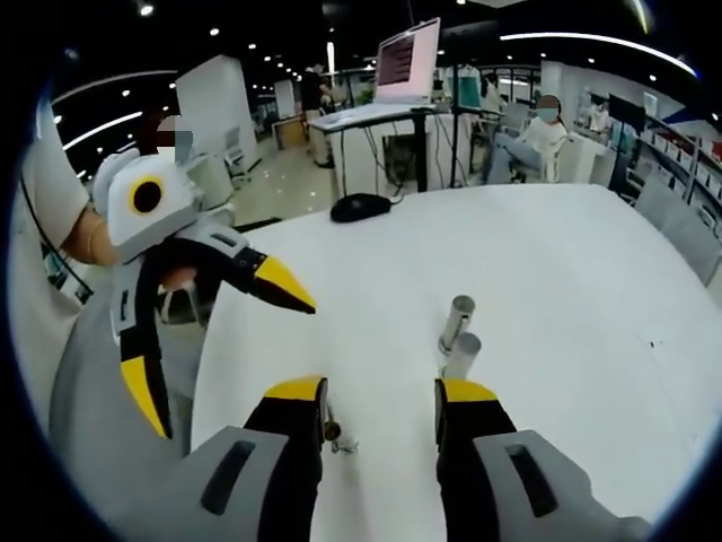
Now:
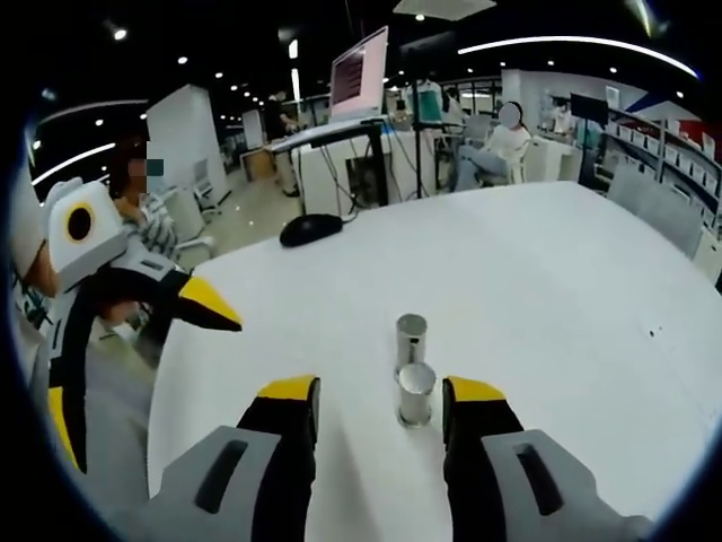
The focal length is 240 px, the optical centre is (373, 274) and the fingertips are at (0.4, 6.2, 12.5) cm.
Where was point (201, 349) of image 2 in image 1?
[248, 315]
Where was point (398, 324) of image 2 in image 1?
[453, 303]
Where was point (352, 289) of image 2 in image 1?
[401, 269]
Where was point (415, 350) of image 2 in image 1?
[463, 325]
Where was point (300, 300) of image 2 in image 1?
[353, 275]
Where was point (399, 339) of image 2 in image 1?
[452, 315]
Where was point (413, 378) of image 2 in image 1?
[465, 347]
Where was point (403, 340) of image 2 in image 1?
[455, 316]
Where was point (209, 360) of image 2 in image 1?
[260, 327]
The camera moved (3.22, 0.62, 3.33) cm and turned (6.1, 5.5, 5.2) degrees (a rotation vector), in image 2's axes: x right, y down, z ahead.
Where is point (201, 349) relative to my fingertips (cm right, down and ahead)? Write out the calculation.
In image 1: (248, 315)
Lens distortion: too large to triangulate
Depth by eye ≈ 21.7 cm
Right of the camera ≈ -20.1 cm
Down from the camera ≈ 8.8 cm
From the fingertips = (right, down, depth) - fingertips = (-20.1, 8.8, 21.7) - (0.4, 6.2, 12.5) = (-20.5, 2.6, 9.2) cm
Between the fingers? no
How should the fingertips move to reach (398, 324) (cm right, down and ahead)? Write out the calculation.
In image 1: (453, 303)
Lens distortion: too large to triangulate
Depth by eye ≈ 14.7 cm
Right of the camera = (x - centre x) × depth / focal length = (398 - 373) × 14.7 / 240 = 1.5 cm
Down from the camera = (y - centre y) × depth / focal length = (324 - 274) × 14.7 / 240 = 3.1 cm
From the fingertips = (right, down, depth) - fingertips = (1.5, 3.1, 14.7) - (0.4, 6.2, 12.5) = (1.1, -3.1, 2.2) cm
Between the fingers? no
